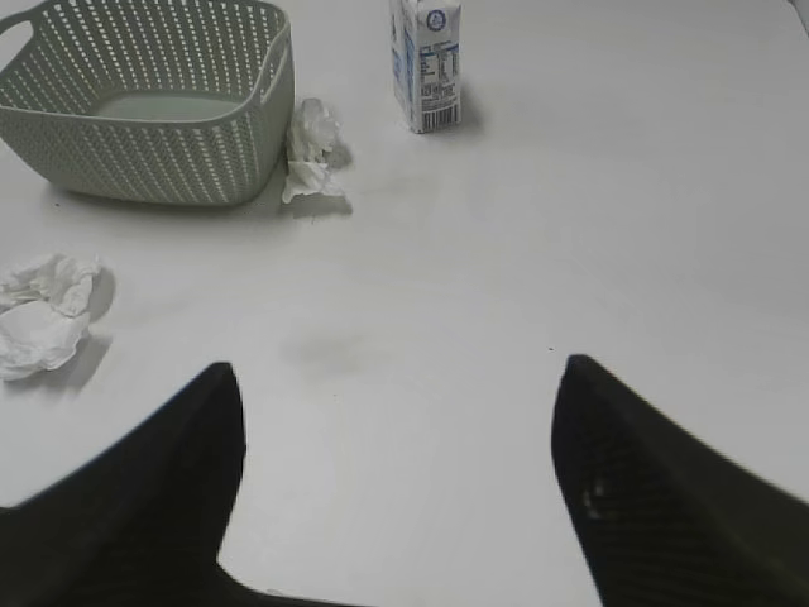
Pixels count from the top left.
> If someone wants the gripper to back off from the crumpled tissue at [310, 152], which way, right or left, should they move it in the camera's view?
Right.
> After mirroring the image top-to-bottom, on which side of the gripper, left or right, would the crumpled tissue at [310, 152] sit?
Left.
